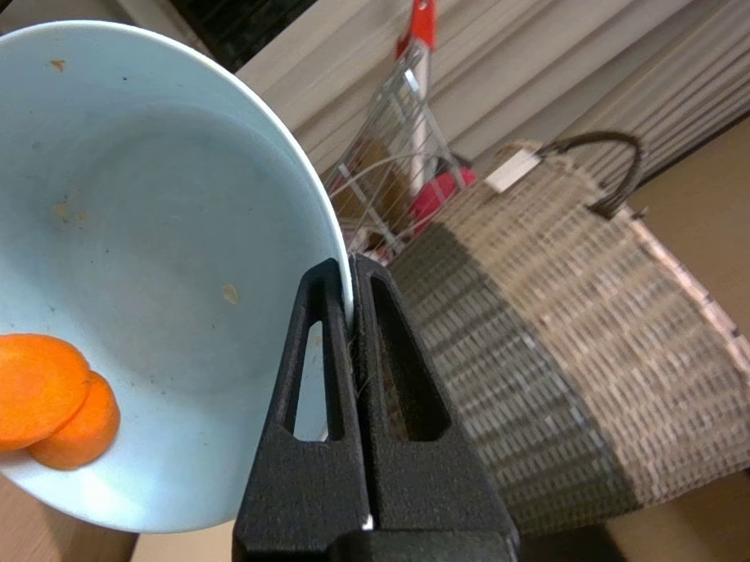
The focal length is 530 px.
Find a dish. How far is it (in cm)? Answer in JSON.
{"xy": [103, 245], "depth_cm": 26.6}
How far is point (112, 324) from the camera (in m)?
0.268
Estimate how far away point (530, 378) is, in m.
0.508
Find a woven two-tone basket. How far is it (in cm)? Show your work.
Location: (580, 343)
Endpoints: (498, 191), (668, 499)
Size in pixels = sqrt((668 - 498)^2 + (499 - 191)^2) = 352 px
Real size ≈ 34.3 cm
Depth = focal length * real size / size in pixels = 530 * 34.3 / 352 = 51.6 cm
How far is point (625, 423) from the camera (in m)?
0.486
